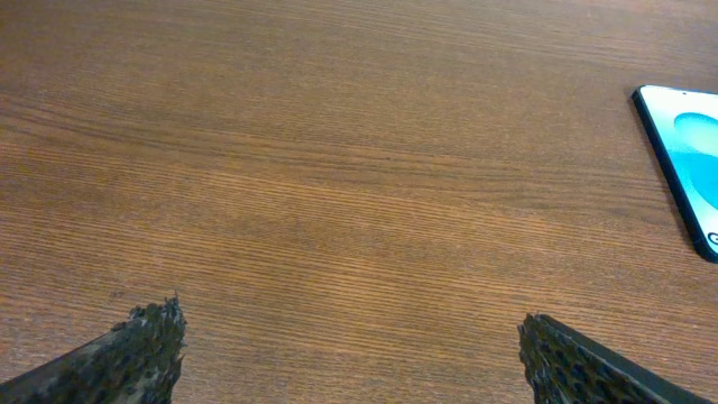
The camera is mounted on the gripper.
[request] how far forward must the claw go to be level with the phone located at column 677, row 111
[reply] roughly 21.5 centimetres
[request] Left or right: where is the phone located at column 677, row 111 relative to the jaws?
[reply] right
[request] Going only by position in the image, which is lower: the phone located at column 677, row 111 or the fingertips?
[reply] the fingertips
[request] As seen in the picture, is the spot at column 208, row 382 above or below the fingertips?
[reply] below
